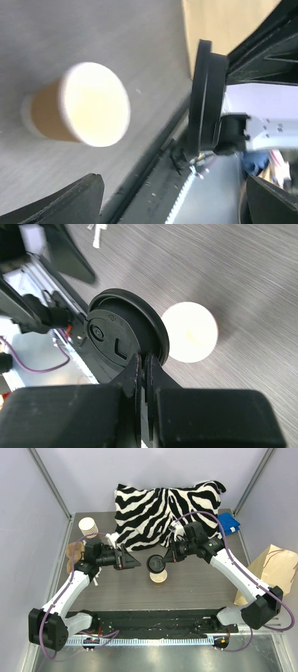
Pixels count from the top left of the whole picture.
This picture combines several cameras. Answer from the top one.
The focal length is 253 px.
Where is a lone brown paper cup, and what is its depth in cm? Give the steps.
Position in the image: (76, 107)
Endpoints: (71, 141), (84, 62)
Apparent span = sqrt((84 - 71)^2 + (141 - 62)^2) = 80 px
Physical span ≈ 7.9 cm
Depth = focal length * physical span / apparent span = 253 * 7.9 / 80 = 25.0 cm
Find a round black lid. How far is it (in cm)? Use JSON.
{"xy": [201, 100], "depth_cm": 15.9}
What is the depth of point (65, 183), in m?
0.33
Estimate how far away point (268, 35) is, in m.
0.20
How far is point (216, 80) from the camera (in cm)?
16.4
